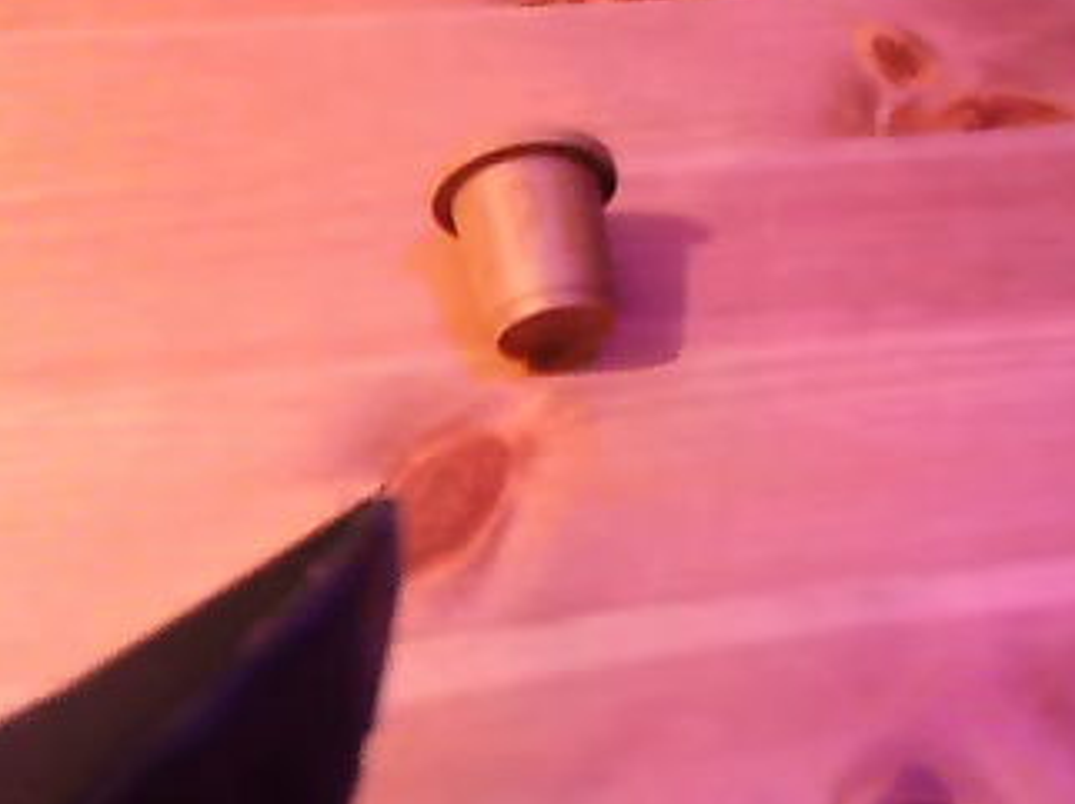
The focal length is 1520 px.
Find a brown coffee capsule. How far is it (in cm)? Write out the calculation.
Pixel: (522, 205)
Endpoints: (524, 135), (524, 361)
Size in pixels = 361 - 135 = 226 px
True size ≈ 3.6 cm
Distance = focal length × true size / size in pixels = 1520 × 3.6 / 226 = 24.2 cm
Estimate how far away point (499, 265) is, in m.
0.231
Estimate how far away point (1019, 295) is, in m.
0.259
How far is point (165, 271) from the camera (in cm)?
25.0
